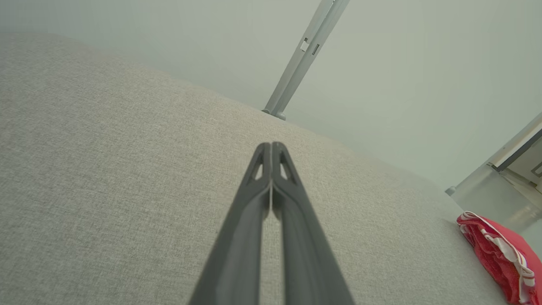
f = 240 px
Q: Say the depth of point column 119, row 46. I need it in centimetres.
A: Estimated at 64.7 centimetres.
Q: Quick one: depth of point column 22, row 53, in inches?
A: I'd estimate 11.3 inches.
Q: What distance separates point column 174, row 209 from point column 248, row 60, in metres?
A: Around 0.590 metres.
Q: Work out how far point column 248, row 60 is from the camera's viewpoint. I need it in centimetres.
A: About 70.6 centimetres from the camera.
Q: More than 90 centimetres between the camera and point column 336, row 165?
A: No
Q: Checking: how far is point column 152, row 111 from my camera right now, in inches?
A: 12.1 inches or so.
